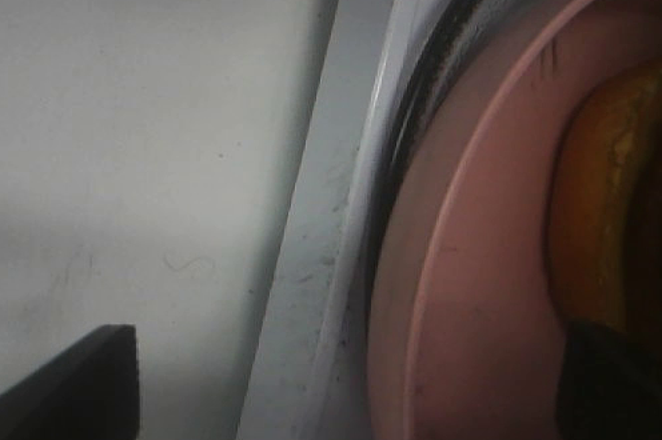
Taken left-right from the claw, the burger at (643, 199) is located 92 mm right.
Along the gripper's pointing direction, the burger at (643, 199) lies ahead of the fingertips by 88 mm.
